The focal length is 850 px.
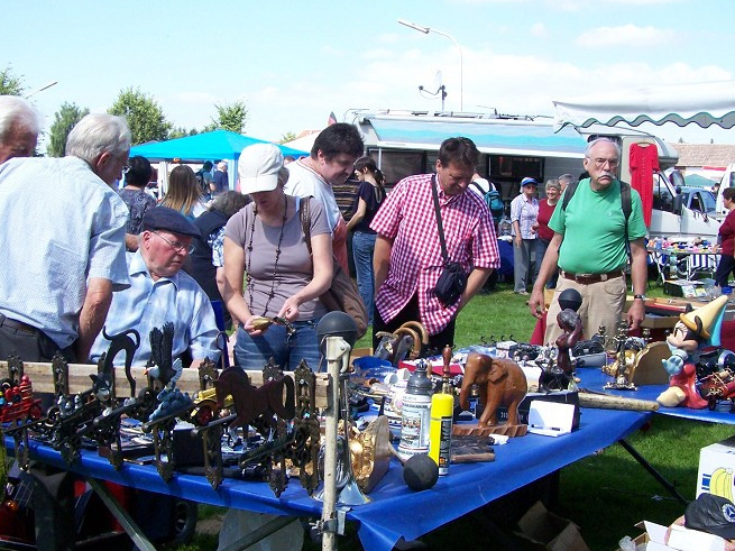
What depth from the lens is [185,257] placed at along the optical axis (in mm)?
3353

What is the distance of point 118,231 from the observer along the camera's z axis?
267 cm

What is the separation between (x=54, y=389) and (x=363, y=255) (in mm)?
5365

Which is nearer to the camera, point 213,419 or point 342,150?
point 213,419

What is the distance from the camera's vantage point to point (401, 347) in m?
3.56

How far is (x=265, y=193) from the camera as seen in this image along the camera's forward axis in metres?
3.35

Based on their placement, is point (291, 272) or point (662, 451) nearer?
point (291, 272)

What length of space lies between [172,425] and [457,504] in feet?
2.59

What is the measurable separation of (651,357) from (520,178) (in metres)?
11.1

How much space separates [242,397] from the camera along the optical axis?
6.84ft

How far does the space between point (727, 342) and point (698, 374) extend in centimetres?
159

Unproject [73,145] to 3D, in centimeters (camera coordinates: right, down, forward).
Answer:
(-100, -44, 290)

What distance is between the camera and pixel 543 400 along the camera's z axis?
2915 millimetres

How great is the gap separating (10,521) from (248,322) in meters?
1.14

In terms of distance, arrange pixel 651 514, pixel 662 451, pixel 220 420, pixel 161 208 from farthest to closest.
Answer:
1. pixel 662 451
2. pixel 651 514
3. pixel 161 208
4. pixel 220 420

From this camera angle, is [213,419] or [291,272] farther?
[291,272]

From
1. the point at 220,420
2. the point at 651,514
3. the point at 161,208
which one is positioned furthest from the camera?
the point at 651,514

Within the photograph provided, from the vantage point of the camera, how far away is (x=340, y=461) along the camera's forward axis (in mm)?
2148

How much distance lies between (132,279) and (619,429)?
6.27 feet

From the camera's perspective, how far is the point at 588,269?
4.52m

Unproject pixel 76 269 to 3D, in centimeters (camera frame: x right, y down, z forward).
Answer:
(-90, -2, 261)

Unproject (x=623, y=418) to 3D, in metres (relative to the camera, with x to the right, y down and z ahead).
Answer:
(0.94, 0.52, 3.12)

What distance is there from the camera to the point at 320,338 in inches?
106
